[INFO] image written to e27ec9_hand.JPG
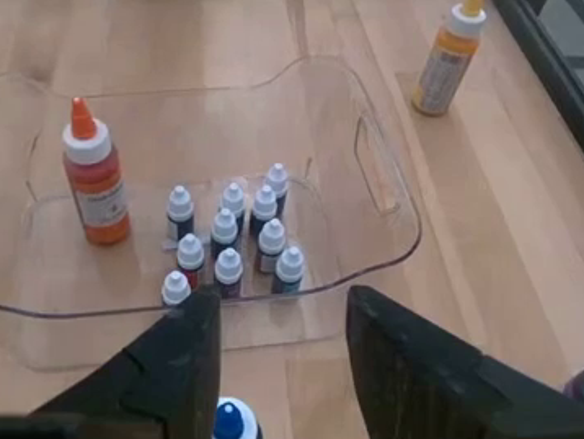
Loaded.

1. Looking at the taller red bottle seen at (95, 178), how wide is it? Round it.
Around 3 centimetres
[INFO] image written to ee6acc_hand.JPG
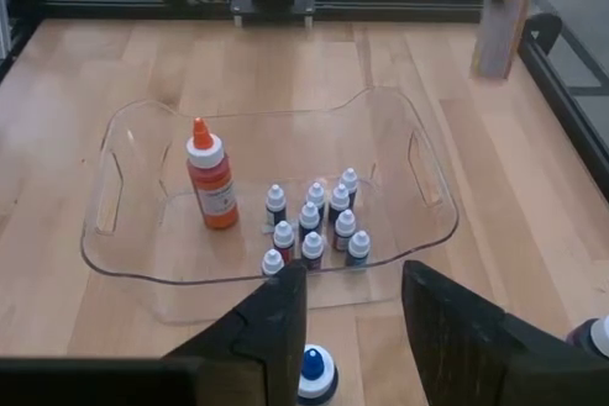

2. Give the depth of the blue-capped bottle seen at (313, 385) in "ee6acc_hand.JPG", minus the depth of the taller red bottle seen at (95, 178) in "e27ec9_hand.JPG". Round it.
-10 centimetres
